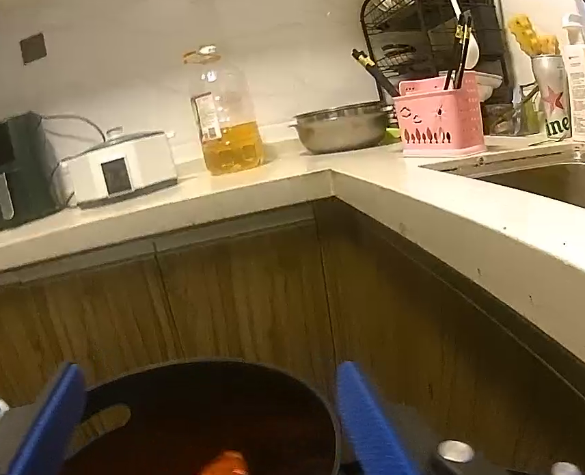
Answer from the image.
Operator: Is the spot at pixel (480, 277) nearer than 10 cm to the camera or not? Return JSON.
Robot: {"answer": false}
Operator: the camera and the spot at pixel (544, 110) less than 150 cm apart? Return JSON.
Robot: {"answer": true}
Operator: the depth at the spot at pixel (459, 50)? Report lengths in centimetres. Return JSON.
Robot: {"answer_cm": 57.1}
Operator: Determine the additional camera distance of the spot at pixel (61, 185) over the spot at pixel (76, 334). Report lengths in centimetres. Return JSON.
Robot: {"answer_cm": 38.2}
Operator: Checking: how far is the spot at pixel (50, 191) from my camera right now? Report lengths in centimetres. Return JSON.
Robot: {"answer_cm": 101.8}
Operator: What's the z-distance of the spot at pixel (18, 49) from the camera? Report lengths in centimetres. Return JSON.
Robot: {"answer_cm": 105.6}
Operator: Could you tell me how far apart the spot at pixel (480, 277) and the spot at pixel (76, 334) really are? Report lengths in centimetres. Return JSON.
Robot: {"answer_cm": 73.5}
